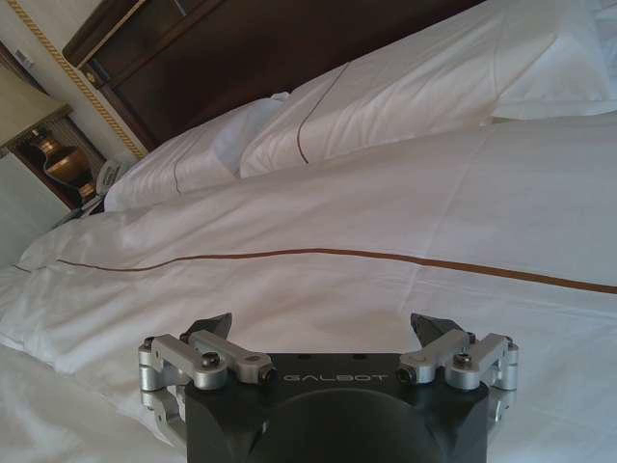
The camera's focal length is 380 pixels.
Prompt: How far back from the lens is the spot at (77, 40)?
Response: 148.9 cm from the camera.

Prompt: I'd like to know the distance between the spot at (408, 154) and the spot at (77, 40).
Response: It comes to 166.0 cm.

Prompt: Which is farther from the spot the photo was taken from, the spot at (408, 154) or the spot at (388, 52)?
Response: That would be the spot at (388, 52).

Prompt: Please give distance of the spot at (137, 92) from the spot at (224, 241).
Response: Roughly 142.7 cm in a straight line.

